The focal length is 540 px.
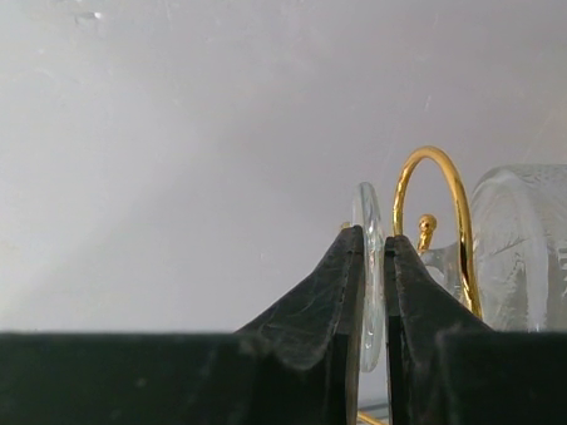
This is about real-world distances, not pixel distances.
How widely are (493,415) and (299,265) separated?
56.0cm

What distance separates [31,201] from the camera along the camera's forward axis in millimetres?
464

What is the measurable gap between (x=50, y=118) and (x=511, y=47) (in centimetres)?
33.9

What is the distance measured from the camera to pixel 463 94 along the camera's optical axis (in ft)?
1.402

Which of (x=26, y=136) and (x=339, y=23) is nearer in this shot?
(x=339, y=23)

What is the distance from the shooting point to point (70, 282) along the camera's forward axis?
0.556m

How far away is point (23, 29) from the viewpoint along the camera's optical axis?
34.8cm

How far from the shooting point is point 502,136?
1.549 feet

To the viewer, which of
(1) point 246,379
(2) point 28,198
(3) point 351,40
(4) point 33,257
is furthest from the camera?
(4) point 33,257

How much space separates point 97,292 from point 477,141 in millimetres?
395

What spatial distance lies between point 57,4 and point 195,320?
15.43 inches

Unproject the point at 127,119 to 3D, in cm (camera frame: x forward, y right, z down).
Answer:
(41.0, -10.8, -6.7)

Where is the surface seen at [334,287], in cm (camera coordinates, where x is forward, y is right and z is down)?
(10.0, 1.0, 1.4)

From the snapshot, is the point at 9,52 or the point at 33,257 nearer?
the point at 9,52

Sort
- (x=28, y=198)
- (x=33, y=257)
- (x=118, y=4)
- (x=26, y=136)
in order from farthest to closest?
(x=33, y=257) > (x=28, y=198) > (x=26, y=136) > (x=118, y=4)

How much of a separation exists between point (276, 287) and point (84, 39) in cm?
34.3

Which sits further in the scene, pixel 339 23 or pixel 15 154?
pixel 15 154

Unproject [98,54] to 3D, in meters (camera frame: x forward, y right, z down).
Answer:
(0.365, -0.115, -0.101)

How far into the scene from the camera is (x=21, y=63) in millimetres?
366

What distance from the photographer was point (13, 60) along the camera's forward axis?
363 mm

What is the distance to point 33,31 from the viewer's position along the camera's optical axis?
34.9cm

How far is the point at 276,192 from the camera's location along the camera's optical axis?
0.491 m

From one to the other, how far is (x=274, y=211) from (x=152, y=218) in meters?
0.104
